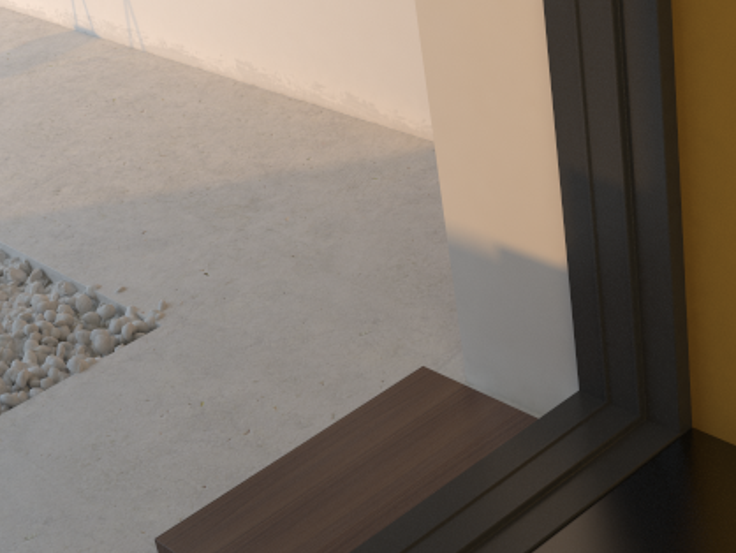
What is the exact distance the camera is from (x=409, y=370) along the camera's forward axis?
3422mm

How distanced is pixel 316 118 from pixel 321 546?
2154mm

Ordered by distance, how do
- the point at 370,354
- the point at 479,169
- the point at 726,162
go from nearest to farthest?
1. the point at 726,162
2. the point at 479,169
3. the point at 370,354

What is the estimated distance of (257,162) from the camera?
4.49m

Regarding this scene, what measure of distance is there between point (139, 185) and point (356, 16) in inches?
31.0

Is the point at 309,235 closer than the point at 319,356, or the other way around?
the point at 319,356

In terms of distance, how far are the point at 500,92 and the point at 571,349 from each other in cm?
53

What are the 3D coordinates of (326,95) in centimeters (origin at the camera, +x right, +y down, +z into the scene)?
(-13, -55, 473)

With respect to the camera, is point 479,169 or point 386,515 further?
point 479,169

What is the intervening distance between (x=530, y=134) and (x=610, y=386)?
0.50m

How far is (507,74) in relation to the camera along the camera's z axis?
9.29ft

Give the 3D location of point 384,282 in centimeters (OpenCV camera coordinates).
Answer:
(4, 2, 378)

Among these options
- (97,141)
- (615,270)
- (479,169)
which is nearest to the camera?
(615,270)

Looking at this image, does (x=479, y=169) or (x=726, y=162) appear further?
(x=479, y=169)

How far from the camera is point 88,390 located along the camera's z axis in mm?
3547

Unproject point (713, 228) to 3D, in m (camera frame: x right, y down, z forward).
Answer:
(0.58, -0.08, 2.61)

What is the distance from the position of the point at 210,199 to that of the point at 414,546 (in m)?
1.87

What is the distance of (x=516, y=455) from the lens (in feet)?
9.40

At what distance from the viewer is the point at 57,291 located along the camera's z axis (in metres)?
4.06

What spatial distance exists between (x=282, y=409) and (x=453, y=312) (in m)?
0.50

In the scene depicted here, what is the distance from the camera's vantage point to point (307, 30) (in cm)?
466

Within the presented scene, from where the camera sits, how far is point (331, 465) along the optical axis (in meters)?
2.99

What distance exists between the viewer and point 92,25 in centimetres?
563
